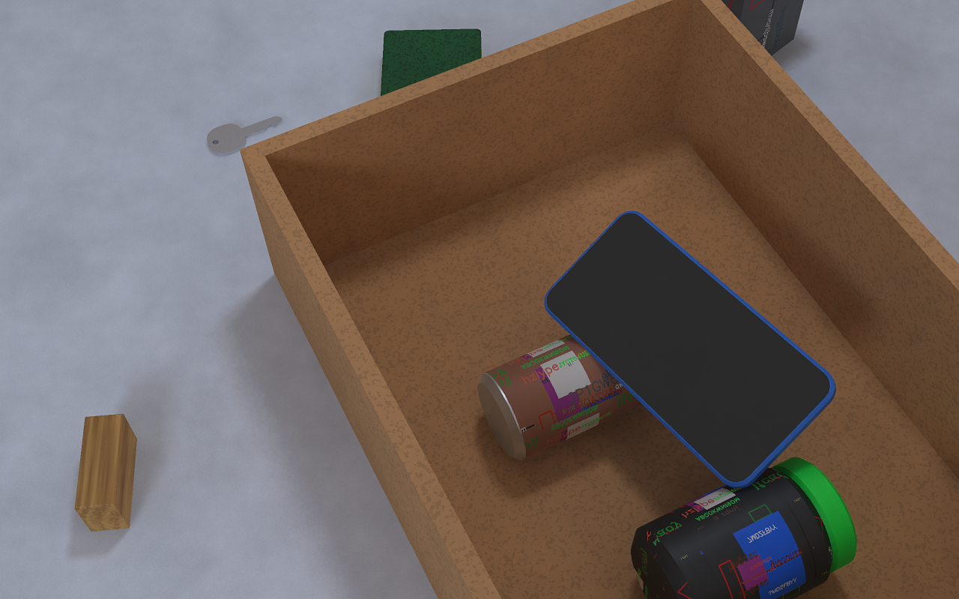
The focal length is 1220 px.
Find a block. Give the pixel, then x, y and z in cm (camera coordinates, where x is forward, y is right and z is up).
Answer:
(106, 472), at (66.6, -20.3, -9.5)

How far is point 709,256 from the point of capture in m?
0.774

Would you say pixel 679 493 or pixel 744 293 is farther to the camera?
pixel 744 293

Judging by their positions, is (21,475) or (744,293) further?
(744,293)

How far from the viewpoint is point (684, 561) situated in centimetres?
59.1

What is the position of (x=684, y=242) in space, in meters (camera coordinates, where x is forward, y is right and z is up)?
(0.780, 0.131, 0.036)

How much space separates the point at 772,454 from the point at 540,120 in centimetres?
26.8

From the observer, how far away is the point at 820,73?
2.836ft

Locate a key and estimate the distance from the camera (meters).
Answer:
(237,135), 0.839 meters

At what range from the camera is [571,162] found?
81.7 cm

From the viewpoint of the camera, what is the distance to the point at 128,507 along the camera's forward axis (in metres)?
0.682

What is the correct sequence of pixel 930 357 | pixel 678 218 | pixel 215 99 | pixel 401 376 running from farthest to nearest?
pixel 215 99, pixel 678 218, pixel 401 376, pixel 930 357

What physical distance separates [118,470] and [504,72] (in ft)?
1.031

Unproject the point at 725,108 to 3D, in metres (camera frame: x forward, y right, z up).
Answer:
(0.761, 0.153, 0.119)

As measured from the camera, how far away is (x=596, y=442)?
2.303 ft

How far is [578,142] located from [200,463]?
1.038 feet

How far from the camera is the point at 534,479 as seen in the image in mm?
690

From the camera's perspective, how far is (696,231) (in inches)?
30.90
